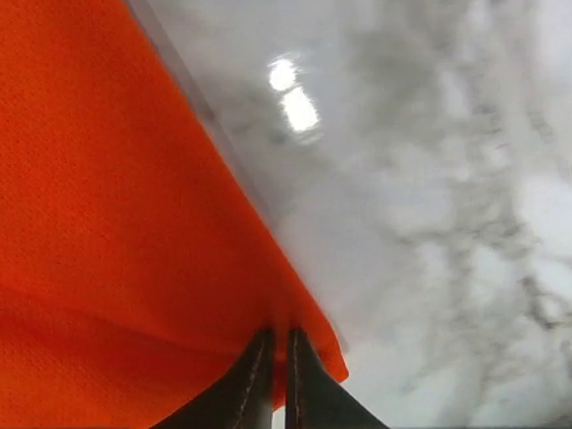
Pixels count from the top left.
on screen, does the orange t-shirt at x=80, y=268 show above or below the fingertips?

above

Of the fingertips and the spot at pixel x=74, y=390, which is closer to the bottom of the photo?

the spot at pixel x=74, y=390

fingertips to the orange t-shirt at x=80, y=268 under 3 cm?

nope

